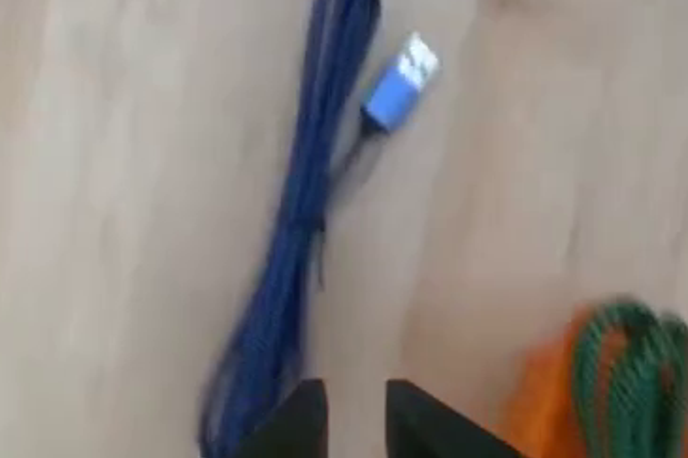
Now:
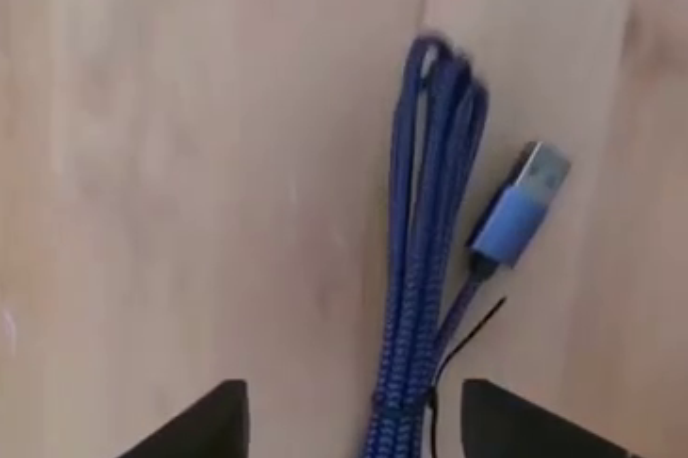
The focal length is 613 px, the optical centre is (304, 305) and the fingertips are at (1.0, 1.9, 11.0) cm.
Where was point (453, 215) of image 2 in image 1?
[350, 84]
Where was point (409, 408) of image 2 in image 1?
[302, 223]
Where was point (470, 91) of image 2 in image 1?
out of view
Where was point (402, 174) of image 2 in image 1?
[314, 48]
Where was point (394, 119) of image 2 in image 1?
[313, 11]
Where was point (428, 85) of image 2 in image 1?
out of view
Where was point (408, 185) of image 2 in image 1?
[319, 59]
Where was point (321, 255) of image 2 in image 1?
[248, 115]
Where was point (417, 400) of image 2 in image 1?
[310, 218]
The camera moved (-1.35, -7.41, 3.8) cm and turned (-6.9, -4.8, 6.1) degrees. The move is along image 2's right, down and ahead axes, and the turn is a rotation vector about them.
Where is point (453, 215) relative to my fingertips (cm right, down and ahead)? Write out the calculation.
In image 1: (350, 84)
Lens distortion: small
Without the rotation = (350, 84) rotated by (6.9, 4.8, -6.1) degrees = (377, -13)
Parallax in y = -13 - 215 = -228 px
Pixels from centre = -13 - 305 = -318 px
Depth = (focal length * move down - pixels from centre * move ahead) / parallax = (613 * (-7.41) - (-318) * 3.8) / (-228) = (-4542.33 - (-1208.4)) / (-228) = -3333.93 / (-228) = 14.6 cm
Right of the camera = (x - centre x) * depth / focal length = (453 - 304) * 14.6 / 613 = 3.5 cm
Down from the camera = (y - centre y) * depth / focal length = (215 - 305) * 14.6 / 613 = -2.1 cm
Offset = (right, down, depth) - fingertips = (3.5, -2.1, 14.6) - (1.0, 1.9, 11.0) = (2.5, -4.0, 3.6) cm
Between the fingers? no
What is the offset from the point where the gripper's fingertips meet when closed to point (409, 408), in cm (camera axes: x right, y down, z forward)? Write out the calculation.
In image 1: (302, 223)
Lens distortion: small
Without the rotation = (302, 223) rotated by (6.9, 4.8, -6.1) degrees = (341, 144)
Parallax in y = 144 - 408 = -264 px
Pixels from centre = 144 - 305 = -161 px
Depth = (focal length * move down - pixels from centre * move ahead) / parallax = (613 * (-7.41) - (-161) * 3.8) / (-264) = (-4542.33 - (-611.8)) / (-264) = -3930.53 / (-264) = 14.9 cm
Right of the camera = (x - centre x) * depth / focal length = (409 - 304) * 14.9 / 613 = 2.6 cm
Down from the camera = (y - centre y) * depth / focal length = (408 - 305) * 14.9 / 613 = 2.5 cm
Offset = (right, down, depth) - fingertips = (2.6, 2.5, 14.9) - (1.0, 1.9, 11.0) = (1.6, 0.6, 3.9) cm
Between the fingers? no
